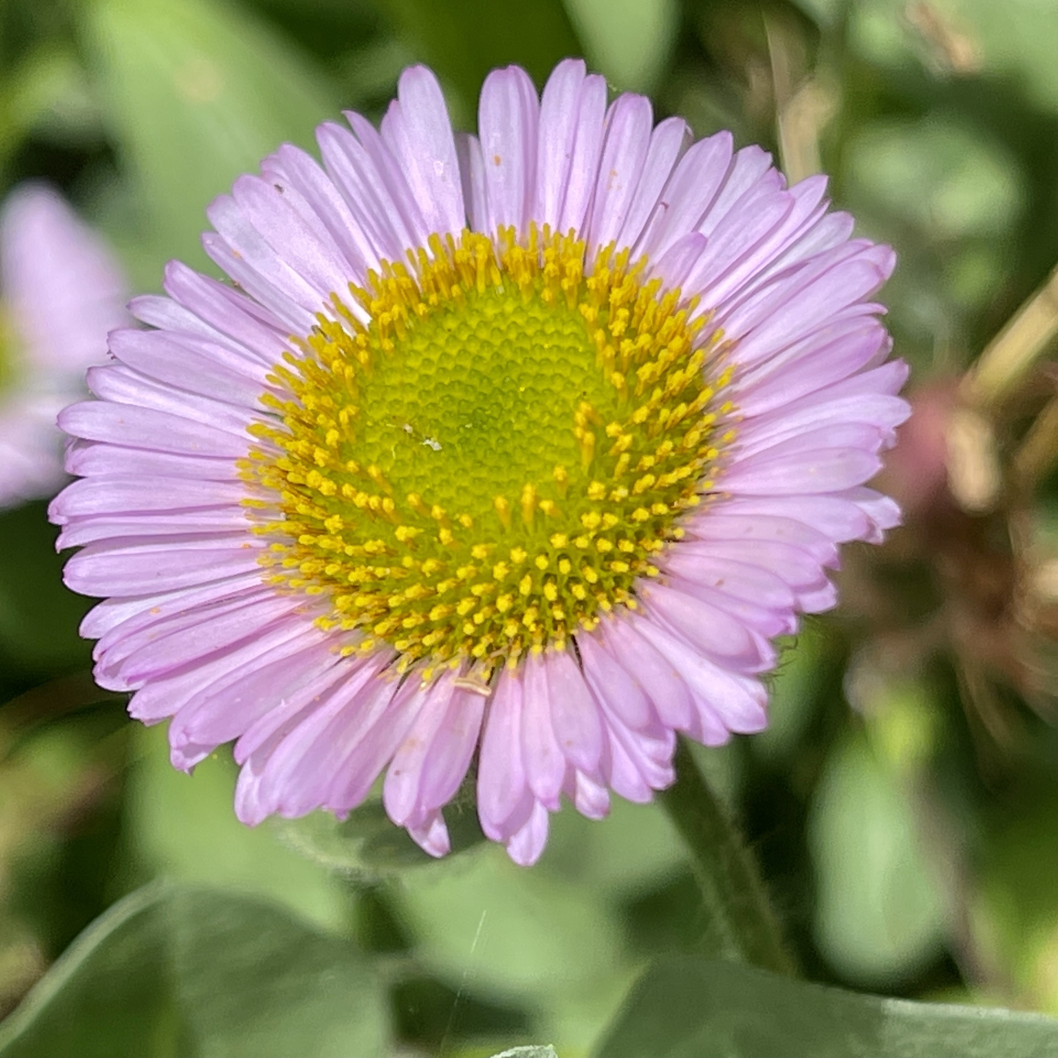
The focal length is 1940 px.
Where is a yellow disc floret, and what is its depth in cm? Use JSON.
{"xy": [489, 447], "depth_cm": 7.4}
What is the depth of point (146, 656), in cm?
6.9
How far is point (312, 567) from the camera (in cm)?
7.5
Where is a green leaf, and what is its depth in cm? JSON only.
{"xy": [870, 871], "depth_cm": 9.5}
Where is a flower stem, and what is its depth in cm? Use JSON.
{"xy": [724, 873], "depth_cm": 7.5}
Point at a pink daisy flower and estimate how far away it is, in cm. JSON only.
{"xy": [484, 460], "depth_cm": 7.4}
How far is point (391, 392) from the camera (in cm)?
7.8
